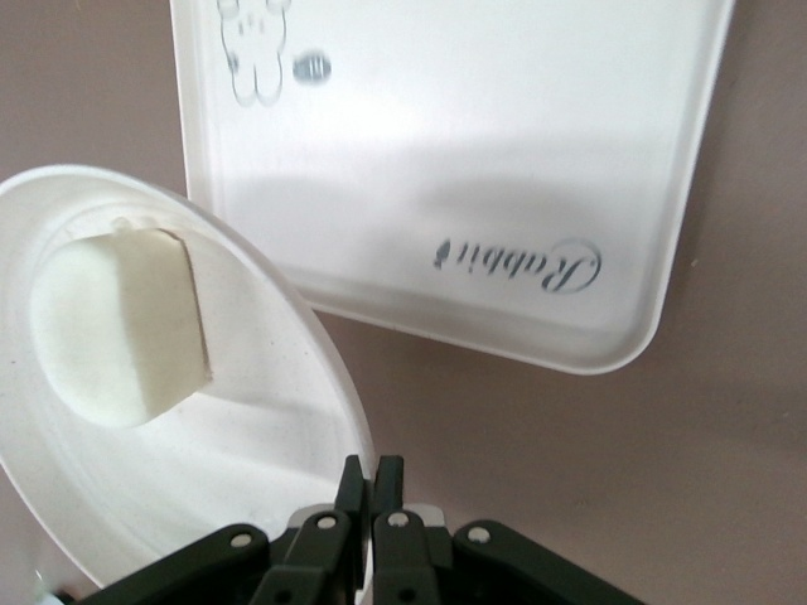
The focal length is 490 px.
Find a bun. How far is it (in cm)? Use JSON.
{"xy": [120, 330], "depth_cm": 14.4}
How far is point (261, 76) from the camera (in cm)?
29.8
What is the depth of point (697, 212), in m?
0.206
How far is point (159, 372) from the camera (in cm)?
15.6
